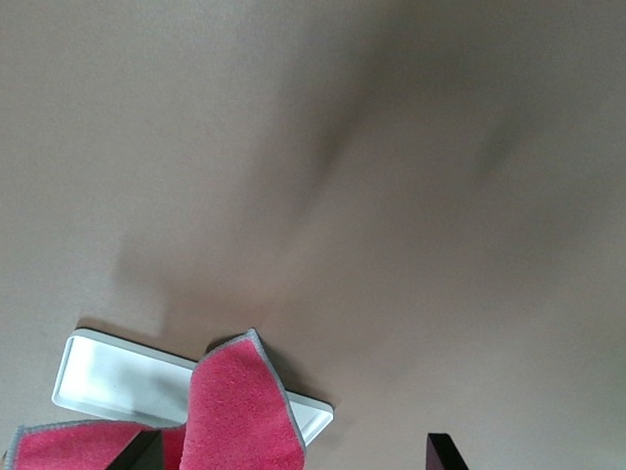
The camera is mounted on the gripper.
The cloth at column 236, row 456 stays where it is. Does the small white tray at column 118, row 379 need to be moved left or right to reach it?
right

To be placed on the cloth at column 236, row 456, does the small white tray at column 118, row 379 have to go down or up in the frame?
down

